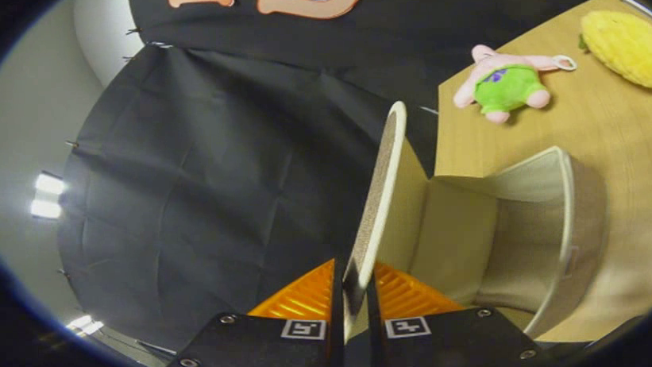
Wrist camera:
the surface at (568, 137) range from camera ... 28.8 centimeters
the surface at (217, 83) range from camera ... 89.9 centimeters
the surface at (146, 79) range from camera ... 79.3 centimeters
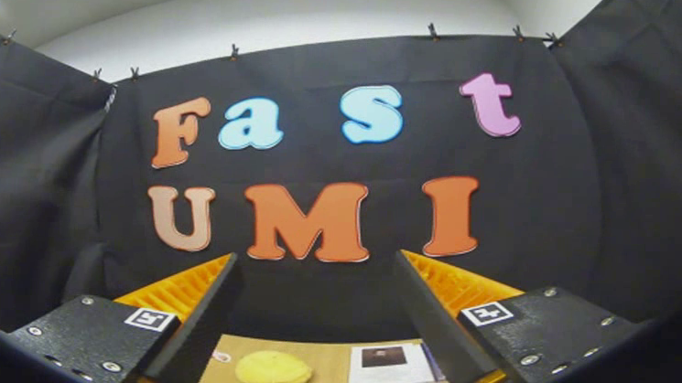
the surface at (85, 173) range from camera ... 89.7 centimeters
the surface at (113, 146) range from camera ... 94.2 centimeters
the surface at (201, 223) range from camera ... 85.4 centimeters
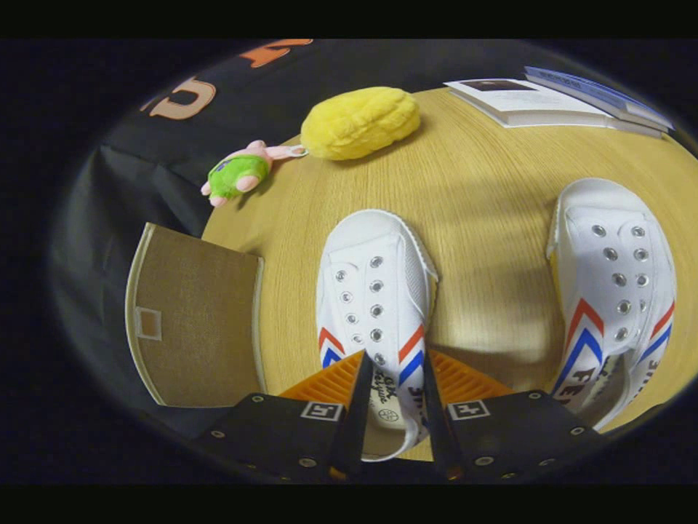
the round wooden table seen at (492, 175) range from camera ... 18.6 centimeters
the surface at (463, 169) range from camera ... 20.6 centimeters
the yellow plush seen at (359, 122) range from camera ... 23.2 centimeters
